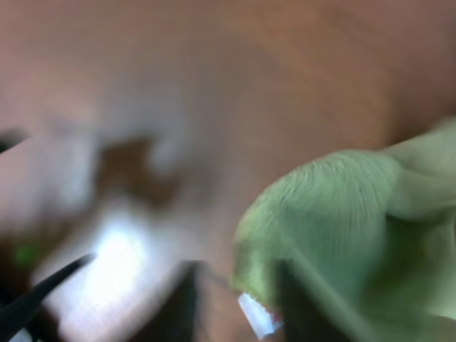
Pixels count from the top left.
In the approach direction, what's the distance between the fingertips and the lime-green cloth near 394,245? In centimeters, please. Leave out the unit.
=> 17.4
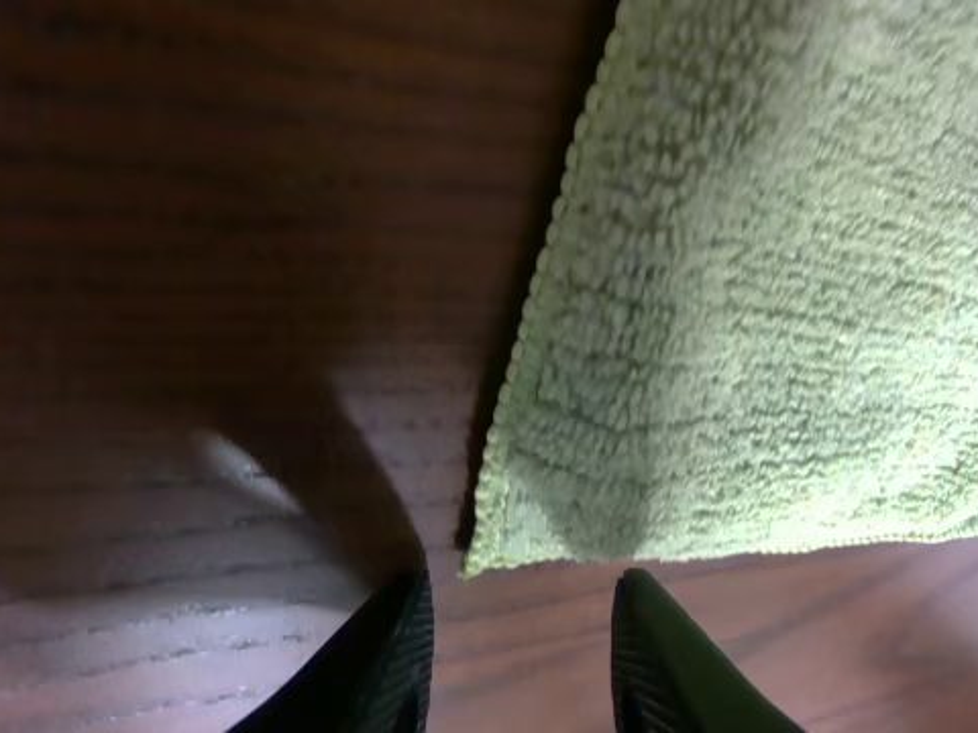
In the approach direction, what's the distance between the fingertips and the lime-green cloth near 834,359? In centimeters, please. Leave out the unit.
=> 2.4
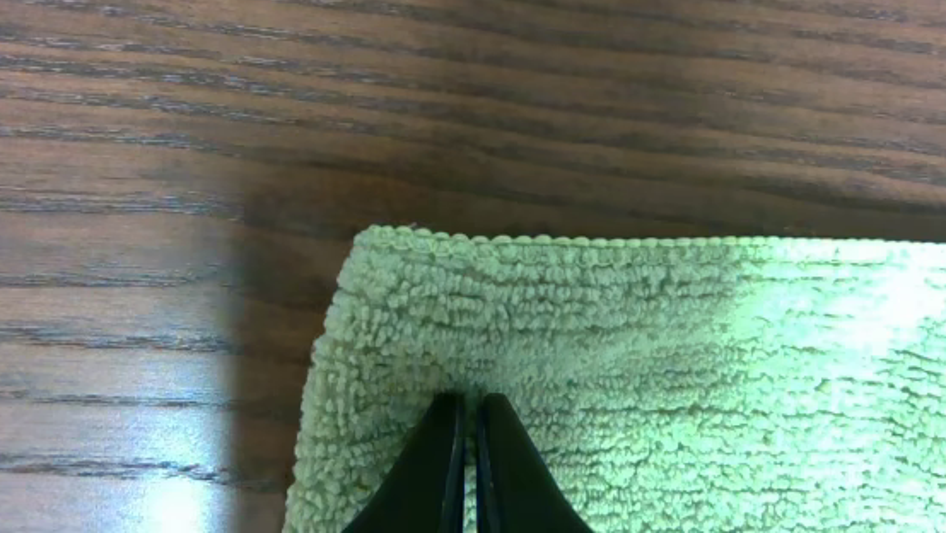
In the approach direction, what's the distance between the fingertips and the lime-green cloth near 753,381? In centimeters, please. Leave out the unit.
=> 0.7
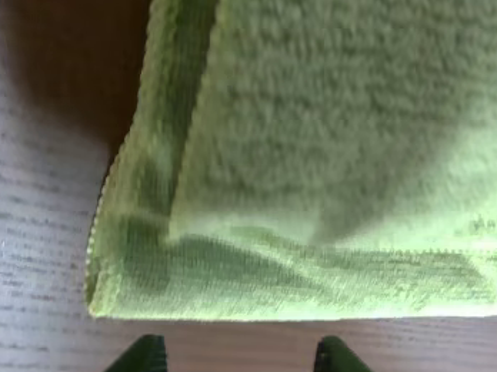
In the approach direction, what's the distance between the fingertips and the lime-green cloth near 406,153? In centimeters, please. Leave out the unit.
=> 3.0
